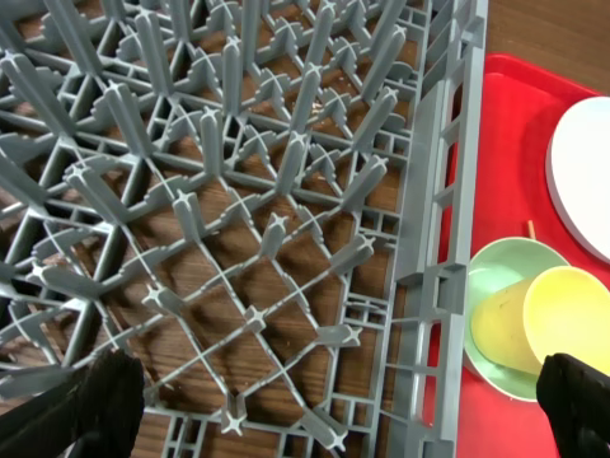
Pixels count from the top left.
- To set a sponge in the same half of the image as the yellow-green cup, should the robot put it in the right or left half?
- right
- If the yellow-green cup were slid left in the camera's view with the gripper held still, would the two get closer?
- yes
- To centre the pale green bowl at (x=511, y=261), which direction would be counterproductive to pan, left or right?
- left
